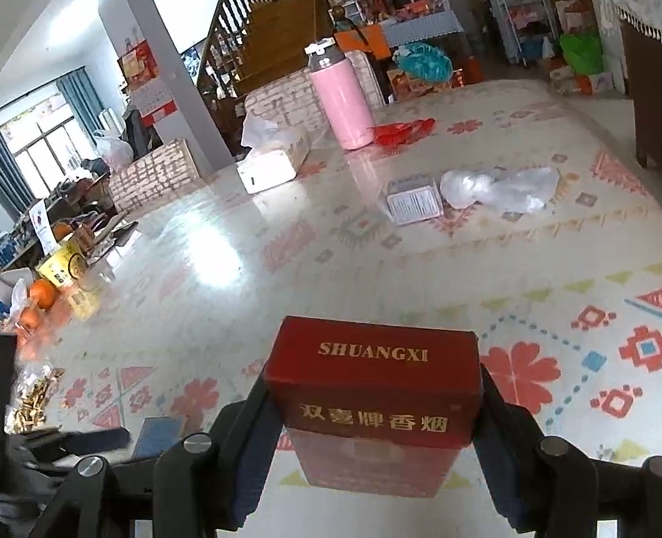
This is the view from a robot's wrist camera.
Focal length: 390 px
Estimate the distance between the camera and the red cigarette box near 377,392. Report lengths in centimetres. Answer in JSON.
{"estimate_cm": 9.1}
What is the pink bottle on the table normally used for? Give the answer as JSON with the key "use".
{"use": "holding drinks"}
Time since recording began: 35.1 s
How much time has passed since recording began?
35.1 seconds
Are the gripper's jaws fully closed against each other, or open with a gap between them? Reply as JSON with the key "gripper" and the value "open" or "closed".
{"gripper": "open"}
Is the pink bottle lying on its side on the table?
No, the pink bottle is standing upright.
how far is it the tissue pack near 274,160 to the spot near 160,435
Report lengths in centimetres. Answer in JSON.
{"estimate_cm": 44.5}
